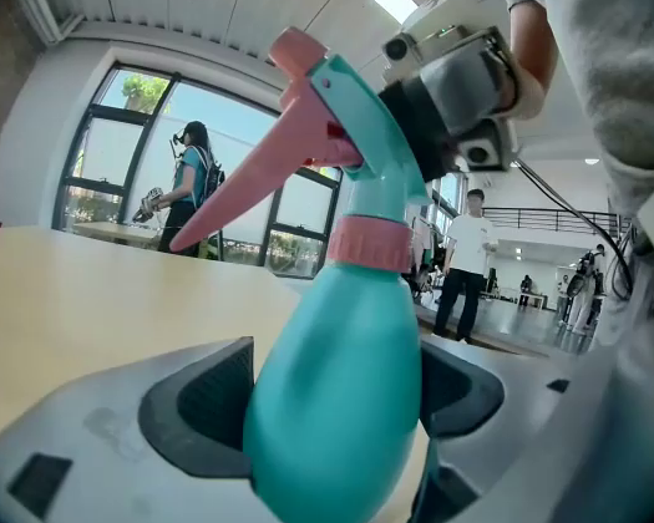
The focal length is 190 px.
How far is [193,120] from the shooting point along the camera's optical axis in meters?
1.617

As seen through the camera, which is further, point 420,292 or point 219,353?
point 420,292

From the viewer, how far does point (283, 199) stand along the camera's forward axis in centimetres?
242.8

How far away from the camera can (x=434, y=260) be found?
3.443 m

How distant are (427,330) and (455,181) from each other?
230.85 inches

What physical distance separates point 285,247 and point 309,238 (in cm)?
39.0

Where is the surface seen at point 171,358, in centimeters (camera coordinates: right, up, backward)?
(-7.7, -5.0, -7.3)

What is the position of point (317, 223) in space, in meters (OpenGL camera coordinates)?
(-0.151, 0.576, -2.800)

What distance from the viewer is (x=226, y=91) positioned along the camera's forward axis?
1667 mm

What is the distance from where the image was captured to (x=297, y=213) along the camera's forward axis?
2.584 m

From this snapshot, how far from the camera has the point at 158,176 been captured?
156.8cm

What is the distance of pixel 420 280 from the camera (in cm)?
344.6

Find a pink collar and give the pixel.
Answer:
[366,242]

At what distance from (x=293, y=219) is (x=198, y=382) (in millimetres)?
2623

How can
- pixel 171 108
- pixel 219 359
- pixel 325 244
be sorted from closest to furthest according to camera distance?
pixel 219 359
pixel 171 108
pixel 325 244

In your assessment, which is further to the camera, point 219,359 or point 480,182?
point 480,182

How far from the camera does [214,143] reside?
1834mm

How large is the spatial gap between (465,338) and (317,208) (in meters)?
2.774
